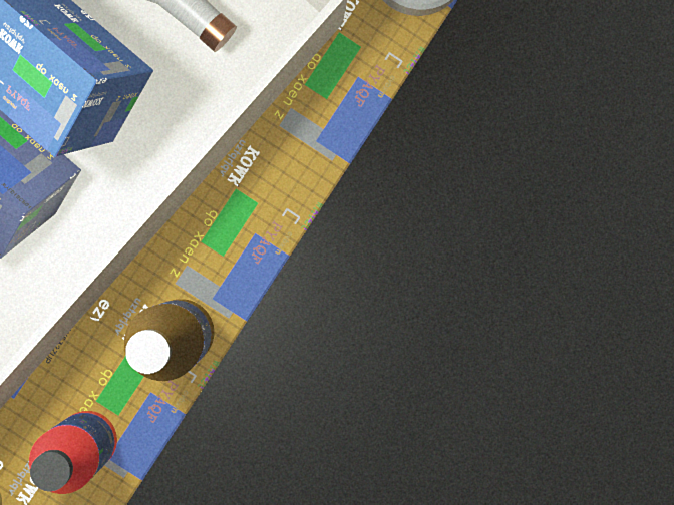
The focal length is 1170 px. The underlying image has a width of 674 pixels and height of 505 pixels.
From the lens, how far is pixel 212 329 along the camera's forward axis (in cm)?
103.8

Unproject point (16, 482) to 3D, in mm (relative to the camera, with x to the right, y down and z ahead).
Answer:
(-285, 205, 1051)

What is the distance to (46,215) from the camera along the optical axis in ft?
3.356

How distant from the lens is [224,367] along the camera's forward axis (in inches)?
74.98

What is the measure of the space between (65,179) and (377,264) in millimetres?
973

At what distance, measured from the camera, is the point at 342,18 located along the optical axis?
103.4 cm

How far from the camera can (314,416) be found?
190.9cm

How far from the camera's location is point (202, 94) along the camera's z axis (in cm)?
105.7

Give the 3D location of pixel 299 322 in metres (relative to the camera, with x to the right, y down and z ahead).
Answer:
(-0.061, 0.113, 1.909)

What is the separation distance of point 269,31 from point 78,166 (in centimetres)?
20.9

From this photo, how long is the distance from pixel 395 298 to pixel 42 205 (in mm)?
1001

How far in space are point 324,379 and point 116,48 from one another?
108.2cm

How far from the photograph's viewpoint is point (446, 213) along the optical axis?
6.294ft

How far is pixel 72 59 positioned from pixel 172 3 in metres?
0.182

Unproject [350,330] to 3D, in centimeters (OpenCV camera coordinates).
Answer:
(2.2, 12.7, 191.2)

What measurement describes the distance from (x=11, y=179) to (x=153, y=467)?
1022 mm

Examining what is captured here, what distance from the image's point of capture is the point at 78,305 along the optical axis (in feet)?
3.198

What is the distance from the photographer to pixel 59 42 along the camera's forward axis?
0.856m
